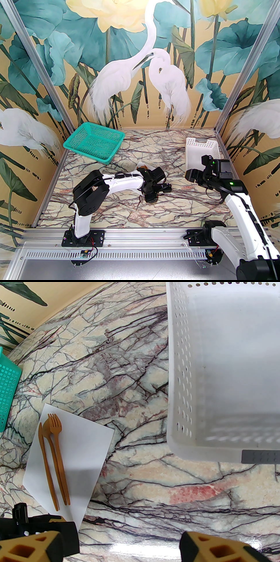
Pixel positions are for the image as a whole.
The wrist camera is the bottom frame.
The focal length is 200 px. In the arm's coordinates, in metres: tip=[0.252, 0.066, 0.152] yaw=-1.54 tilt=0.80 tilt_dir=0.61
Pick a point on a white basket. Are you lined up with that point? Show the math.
White basket: at (172, 397)
Where the gripper would land if it went straight down: (187, 489)
Gap right in the image: about 0.006 m (measured in the arm's xy plane; from this camera angle, the point appears left of the landing spot)
Gap up in the image: about 0.090 m
Image right, in the arm's axes = (cos(yaw), sin(yaw)) = (cos(-1.54), sin(-1.54)) = (0.031, -1.000)
Image up, in the arm's axes = (-sin(yaw), cos(yaw)) = (1.000, 0.031)
Move = gap right * image right + gap up * image up = 0.006 * (0.031, -1.000) + 0.090 * (1.000, 0.031) = (0.090, -0.003) m
Goal = tip + move = (0.252, 0.066) + (0.090, -0.003) = (0.342, 0.063) m
Length of the move = sqrt(0.090^2 + (-0.003)^2) = 0.090 m
Lined up (within 0.02 m)? 0.090 >= 0.02, so no
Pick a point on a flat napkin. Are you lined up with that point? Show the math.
Flat napkin: at (84, 452)
Where the gripper would land if it went straight down: (187, 489)
Gap right in the image: about -0.167 m
Gap up in the image: about 0.054 m
Image right, in the arm's axes = (cos(yaw), sin(yaw)) = (cos(-1.54), sin(-1.54)) = (0.031, -1.000)
Image up, in the arm's axes = (-sin(yaw), cos(yaw)) = (1.000, 0.031)
Move = gap right * image right + gap up * image up = -0.167 * (0.031, -1.000) + 0.054 * (1.000, 0.031) = (0.049, 0.169) m
Goal = tip + move = (0.252, 0.066) + (0.049, 0.169) = (0.301, 0.235) m
Length of the move = sqrt(0.049^2 + 0.169^2) = 0.176 m
Lined up (within 0.02 m)? 0.176 >= 0.02, so no
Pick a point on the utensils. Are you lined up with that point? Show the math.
Utensils: at (53, 461)
Where the gripper would land if it went straight down: (187, 489)
Gap right in the image: about -0.246 m
Gap up in the image: about 0.038 m
Image right, in the arm's axes = (cos(yaw), sin(yaw)) = (cos(-1.54), sin(-1.54)) = (0.031, -1.000)
Image up, in the arm's axes = (-sin(yaw), cos(yaw)) = (1.000, 0.031)
Move = gap right * image right + gap up * image up = -0.246 * (0.031, -1.000) + 0.038 * (1.000, 0.031) = (0.030, 0.247) m
Goal = tip + move = (0.252, 0.066) + (0.030, 0.247) = (0.282, 0.313) m
Length of the move = sqrt(0.030^2 + 0.247^2) = 0.249 m
Lined up (within 0.02 m)? 0.249 >= 0.02, so no
